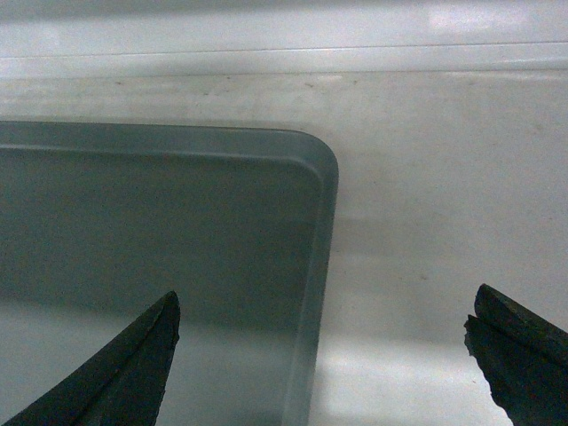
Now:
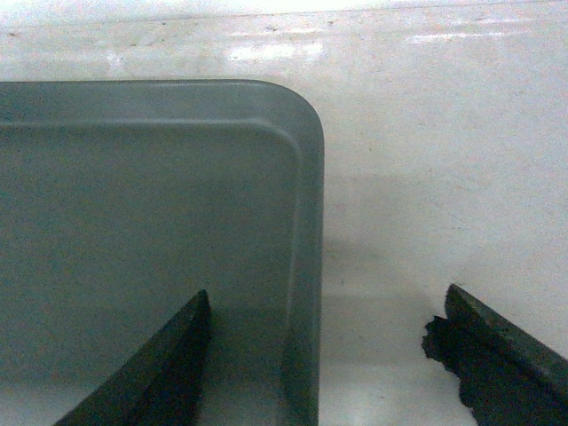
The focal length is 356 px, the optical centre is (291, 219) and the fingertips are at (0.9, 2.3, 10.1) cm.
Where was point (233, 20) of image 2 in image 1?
[280, 77]
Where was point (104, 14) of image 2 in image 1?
[185, 70]
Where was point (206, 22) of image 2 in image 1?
[260, 78]
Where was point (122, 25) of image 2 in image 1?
[197, 78]
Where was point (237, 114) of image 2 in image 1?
[280, 153]
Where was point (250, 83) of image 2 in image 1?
[290, 133]
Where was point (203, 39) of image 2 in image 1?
[258, 91]
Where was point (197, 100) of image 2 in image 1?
[252, 142]
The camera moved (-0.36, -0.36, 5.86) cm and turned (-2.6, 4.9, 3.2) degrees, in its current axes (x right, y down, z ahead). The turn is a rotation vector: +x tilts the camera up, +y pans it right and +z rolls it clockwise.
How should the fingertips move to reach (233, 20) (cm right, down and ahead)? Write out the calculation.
Same point in image 1: (280, 77)
Lens distortion: small
Without the rotation = (280, 77) rotated by (2.6, -4.9, -3.2) degrees = (240, 59)
Shift in y = 59 - 20 = 39 px
Pixels from centre = 59 - 219 = -160 px
Depth = (focal length * move down - pixels from centre * move ahead) / shift = (356 * (-0.36) - (-160) * 5.86) / 39 = (-128.16 - (-937.6)) / 39 = 809.44 / 39 = 20.8 cm
Right of the camera = (x - centre x) * depth / focal length = (233 - 291) * 20.8 / 356 = -3.4 cm
Down from the camera = (y - centre y) * depth / focal length = (20 - 219) * 20.8 / 356 = -11.6 cm
Offset = (right, down, depth) - fingertips = (-3.4, -11.6, 20.8) - (0.9, 2.3, 10.1) = (-4.3, -13.9, 10.7) cm
Between the fingers? no
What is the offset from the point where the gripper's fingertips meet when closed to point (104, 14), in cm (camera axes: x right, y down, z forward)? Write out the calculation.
Same point in image 1: (185, 70)
Lens distortion: small
Without the rotation = (185, 70) rotated by (2.6, -4.9, -3.2) degrees = (139, 53)
Shift in y = 53 - 14 = 39 px
Pixels from centre = 53 - 219 = -166 px
Depth = (focal length * move down - pixels from centre * move ahead) / shift = (356 * (-0.36) - (-166) * 5.86) / 39 = (-128.16 - (-972.76)) / 39 = 844.6 / 39 = 21.7 cm
Right of the camera = (x - centre x) * depth / focal length = (104 - 291) * 21.7 / 356 = -11.4 cm
Down from the camera = (y - centre y) * depth / focal length = (14 - 219) * 21.7 / 356 = -12.5 cm
Offset = (right, down, depth) - fingertips = (-11.4, -12.5, 21.7) - (0.9, 2.3, 10.1) = (-12.3, -14.8, 11.6) cm
Between the fingers? no
